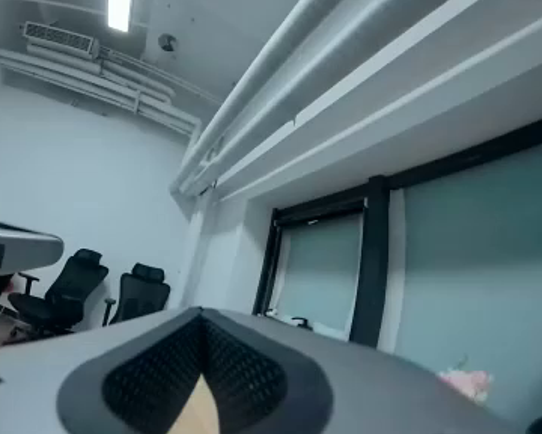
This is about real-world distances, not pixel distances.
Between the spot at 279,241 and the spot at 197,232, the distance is 0.8 metres.
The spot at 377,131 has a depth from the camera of 1.0 metres.
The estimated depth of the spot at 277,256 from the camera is 1.8 metres.
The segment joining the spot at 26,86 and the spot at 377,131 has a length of 3.7 metres.
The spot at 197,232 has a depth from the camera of 2.2 metres.
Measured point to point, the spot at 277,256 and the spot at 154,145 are 2.0 metres apart.
